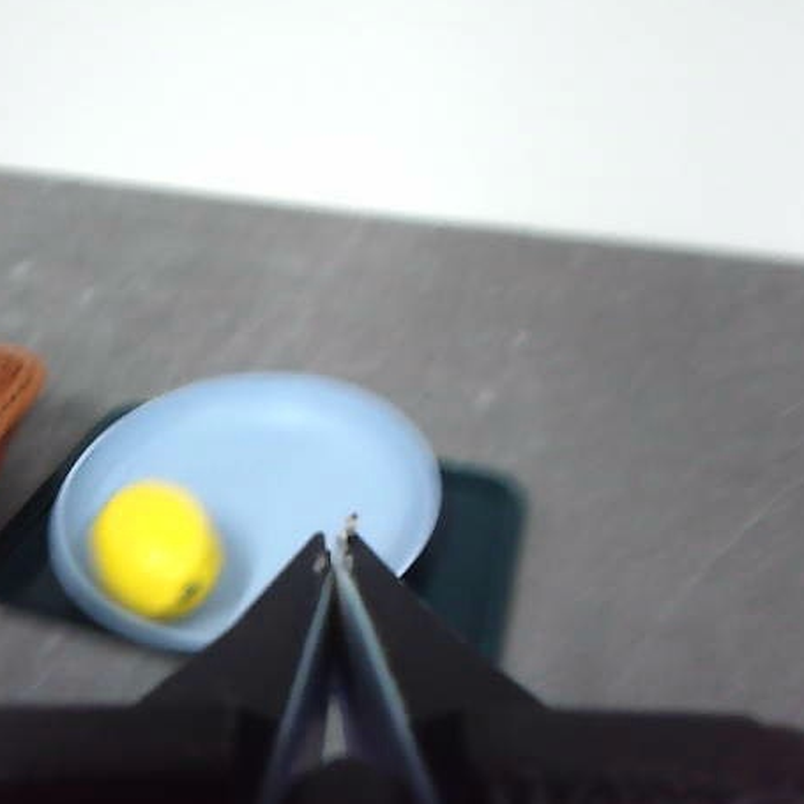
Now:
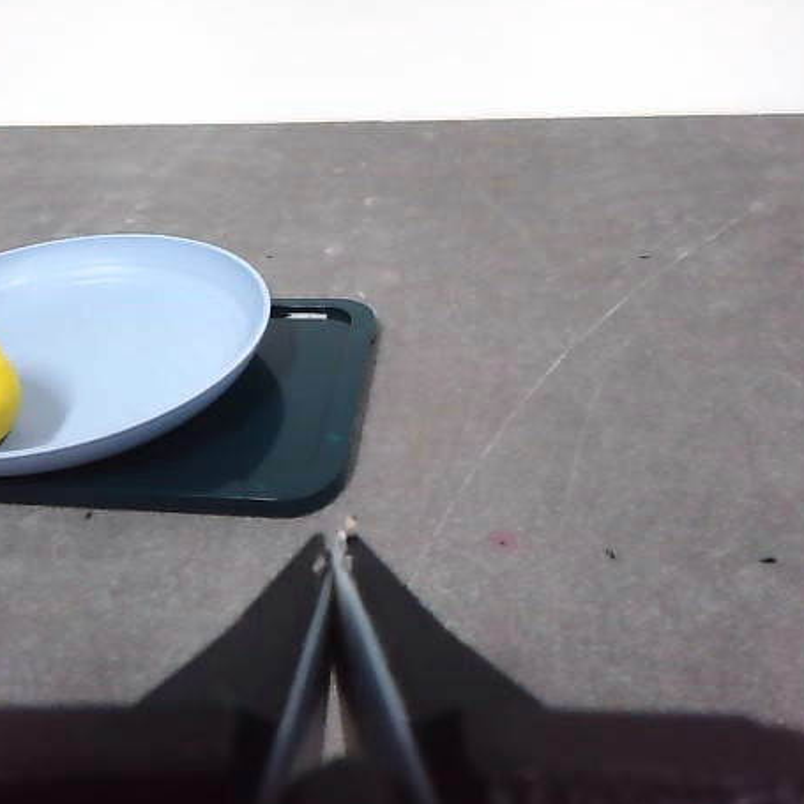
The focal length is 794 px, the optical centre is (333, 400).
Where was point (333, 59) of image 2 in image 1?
[496, 168]
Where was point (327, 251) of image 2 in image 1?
[480, 399]
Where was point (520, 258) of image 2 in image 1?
[665, 437]
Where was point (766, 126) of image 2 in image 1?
out of view
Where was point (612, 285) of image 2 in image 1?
[754, 488]
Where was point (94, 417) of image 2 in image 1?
hidden
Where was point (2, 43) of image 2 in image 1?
[188, 118]
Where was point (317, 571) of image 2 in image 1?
on the gripper
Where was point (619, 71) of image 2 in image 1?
[783, 213]
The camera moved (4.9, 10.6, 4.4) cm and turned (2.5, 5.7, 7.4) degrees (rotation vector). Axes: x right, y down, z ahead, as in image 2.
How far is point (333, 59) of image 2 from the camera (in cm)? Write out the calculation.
In image 1: (496, 168)
Lens distortion: small
Without the rotation = (496, 168) rotated by (-2.5, -5.7, -7.4) degrees = (386, 194)
Shift in y = 194 - 59 = 135 px
Pixels from centre = 194 - 400 = -206 px
Depth = (focal length * move down - pixels from centre * move ahead) / shift = (794 * 10.6 - (-206) * 4.4) / 135 = (8416.4 - (-906.4)) / 135 = 9322.8 / 135 = 69.1 cm
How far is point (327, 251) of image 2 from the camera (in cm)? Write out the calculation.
In image 1: (480, 399)
Lens distortion: small
Without the rotation = (480, 399) rotated by (-2.5, -5.7, -7.4) degrees = (401, 420)
Shift in y = 420 - 251 = 169 px
Pixels from centre = 420 - 400 = 20 px
Depth = (focal length * move down - pixels from centre * move ahead) / shift = (794 * 10.6 - 20 * 4.4) / 169 = (8416.4 - 88) / 169 = 8328.4 / 169 = 49.3 cm
